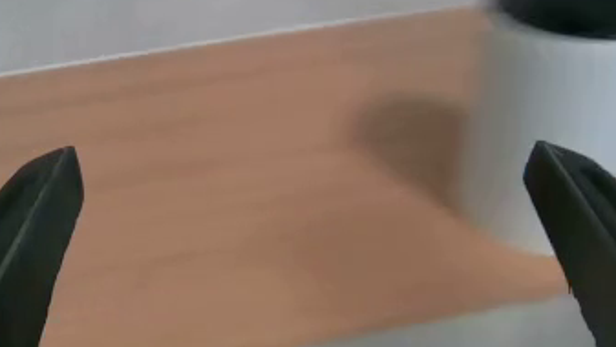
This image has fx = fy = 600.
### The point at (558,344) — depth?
It's 60.7 cm away.

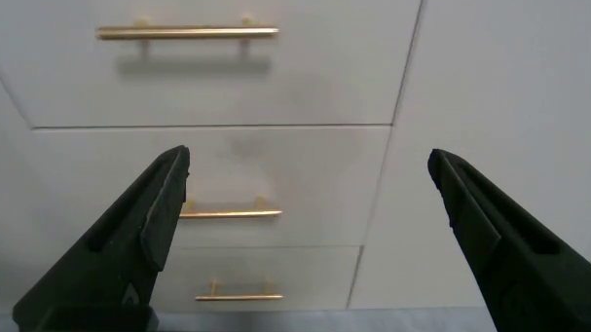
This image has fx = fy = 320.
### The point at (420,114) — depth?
It's 35.9 cm away.

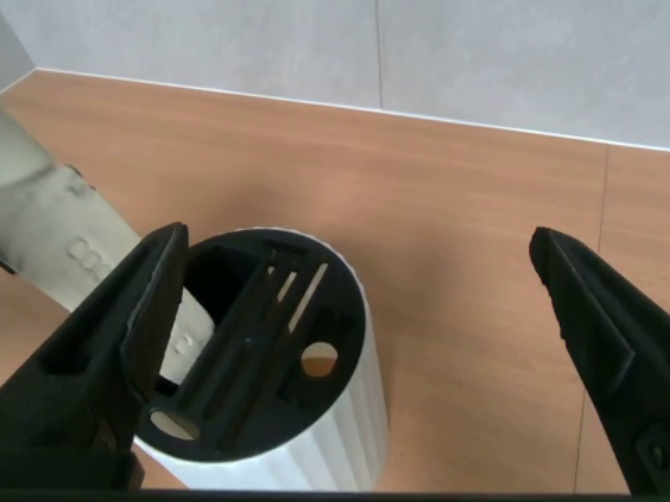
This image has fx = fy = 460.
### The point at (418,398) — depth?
It's 43.0 cm away.

